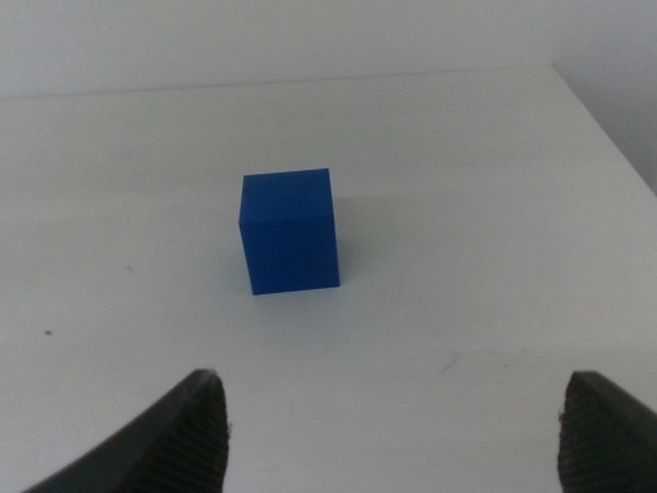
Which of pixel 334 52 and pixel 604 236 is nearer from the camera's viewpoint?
pixel 604 236

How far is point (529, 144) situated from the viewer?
1.573ft

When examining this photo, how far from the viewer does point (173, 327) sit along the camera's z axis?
33.9 centimetres

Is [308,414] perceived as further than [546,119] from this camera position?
No

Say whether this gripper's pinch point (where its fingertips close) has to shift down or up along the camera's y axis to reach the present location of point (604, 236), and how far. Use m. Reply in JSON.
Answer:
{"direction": "up", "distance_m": 0.039}

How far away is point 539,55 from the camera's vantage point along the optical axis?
0.610m

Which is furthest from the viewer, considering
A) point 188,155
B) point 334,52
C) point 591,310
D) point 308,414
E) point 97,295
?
point 334,52

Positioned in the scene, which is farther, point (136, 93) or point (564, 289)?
point (136, 93)

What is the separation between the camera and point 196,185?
465 mm

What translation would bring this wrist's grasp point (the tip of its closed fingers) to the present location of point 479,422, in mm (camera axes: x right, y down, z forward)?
(55, 46, 155)

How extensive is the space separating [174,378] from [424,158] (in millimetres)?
260

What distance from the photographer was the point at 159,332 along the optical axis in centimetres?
33.8

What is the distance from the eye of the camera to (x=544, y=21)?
0.592 m

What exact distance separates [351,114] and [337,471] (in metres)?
0.360

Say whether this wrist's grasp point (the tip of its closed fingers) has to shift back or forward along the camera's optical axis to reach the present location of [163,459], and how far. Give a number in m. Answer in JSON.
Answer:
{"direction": "back", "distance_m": 0.032}

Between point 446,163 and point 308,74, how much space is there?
223mm

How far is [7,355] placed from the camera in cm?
33.1

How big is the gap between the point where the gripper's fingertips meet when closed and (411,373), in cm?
18.7

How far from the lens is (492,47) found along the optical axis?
0.606m

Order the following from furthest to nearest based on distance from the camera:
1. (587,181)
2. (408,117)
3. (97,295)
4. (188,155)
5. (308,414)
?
(408,117)
(188,155)
(587,181)
(97,295)
(308,414)

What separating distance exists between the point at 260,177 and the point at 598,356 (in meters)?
0.206

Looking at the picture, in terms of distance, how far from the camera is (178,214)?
43.4 cm

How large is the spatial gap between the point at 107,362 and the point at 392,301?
0.153m

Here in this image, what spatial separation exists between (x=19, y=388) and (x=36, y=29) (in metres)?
0.421

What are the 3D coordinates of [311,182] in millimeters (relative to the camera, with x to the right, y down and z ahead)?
(-10, -36, 352)

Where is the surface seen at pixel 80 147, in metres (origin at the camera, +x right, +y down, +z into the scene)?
(-0.208, -0.083, 0.531)

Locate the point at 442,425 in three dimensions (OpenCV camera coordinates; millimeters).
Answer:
(51, 80, 274)
